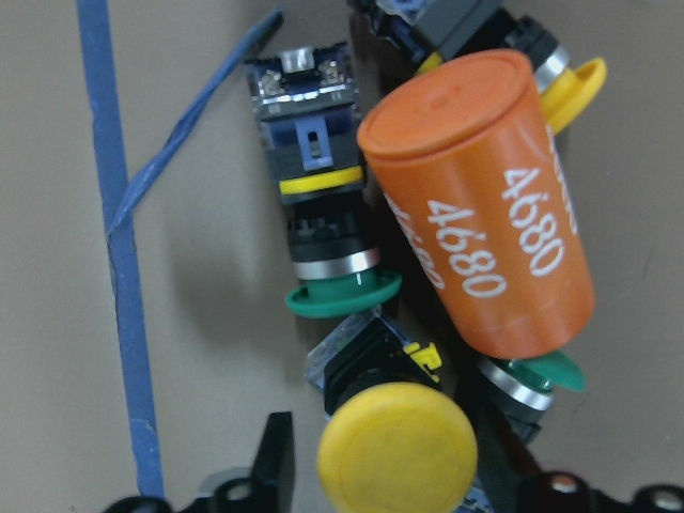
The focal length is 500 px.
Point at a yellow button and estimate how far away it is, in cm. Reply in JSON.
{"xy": [398, 449], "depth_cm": 11.4}
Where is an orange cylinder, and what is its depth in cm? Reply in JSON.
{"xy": [456, 144], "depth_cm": 11.0}
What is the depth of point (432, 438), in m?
0.114
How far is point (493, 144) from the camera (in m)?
0.110
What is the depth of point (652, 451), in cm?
20.8
